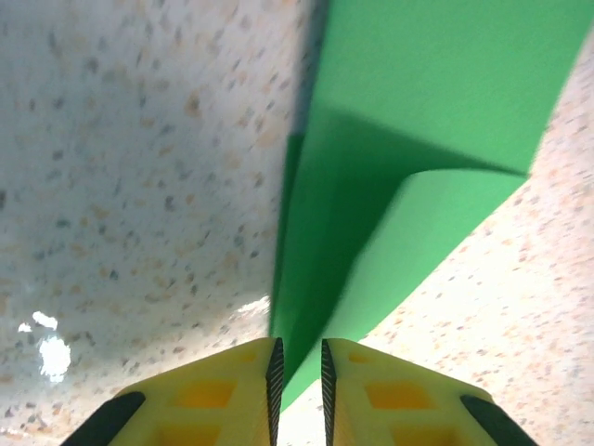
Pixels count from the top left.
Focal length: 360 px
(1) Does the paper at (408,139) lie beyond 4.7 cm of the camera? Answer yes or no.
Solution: yes
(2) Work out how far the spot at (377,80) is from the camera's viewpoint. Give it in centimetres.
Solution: ~10.3 cm
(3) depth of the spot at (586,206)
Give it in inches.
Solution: ~6.4 in
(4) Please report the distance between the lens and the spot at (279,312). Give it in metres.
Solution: ~0.111 m
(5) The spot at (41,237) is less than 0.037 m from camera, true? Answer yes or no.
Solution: no
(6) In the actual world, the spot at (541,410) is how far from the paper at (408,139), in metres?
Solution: ~0.176 m
